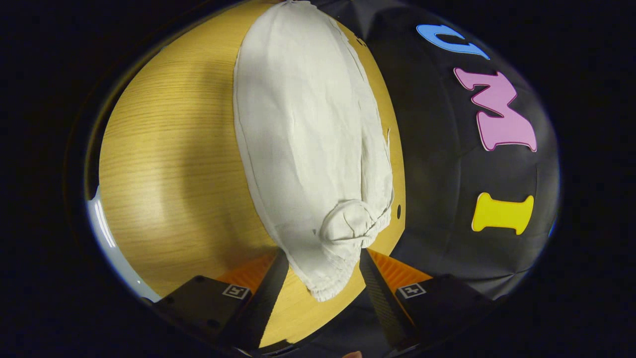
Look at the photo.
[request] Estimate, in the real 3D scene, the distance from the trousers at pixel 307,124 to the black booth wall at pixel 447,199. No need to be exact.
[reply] 23 in.
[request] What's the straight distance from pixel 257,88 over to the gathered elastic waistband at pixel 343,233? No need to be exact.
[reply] 9 in.
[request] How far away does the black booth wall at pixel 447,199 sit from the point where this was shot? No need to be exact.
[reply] 18 in.
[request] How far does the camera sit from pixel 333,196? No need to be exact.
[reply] 8 in.
